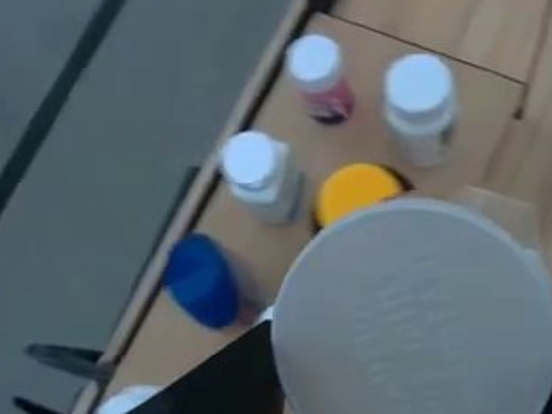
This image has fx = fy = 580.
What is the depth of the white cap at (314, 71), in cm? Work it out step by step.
Real span ≈ 4.1 cm
Endpoints: (314, 34), (314, 92)
Span in the image = 92 − 34 = 58 px
Distance = focal length × real span ÷ span in the image = 580 × 4.1 ÷ 58 = 41.0 cm
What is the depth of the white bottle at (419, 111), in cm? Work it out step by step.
Real span ≈ 4.9 cm
Endpoints: (386, 111), (456, 111)
Span in the image = 456 − 386 = 70 px
Distance = focal length × real span ÷ span in the image = 580 × 4.9 ÷ 70 = 40.6 cm
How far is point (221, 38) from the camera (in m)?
1.593
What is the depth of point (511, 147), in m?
0.506
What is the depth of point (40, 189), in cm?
156.6
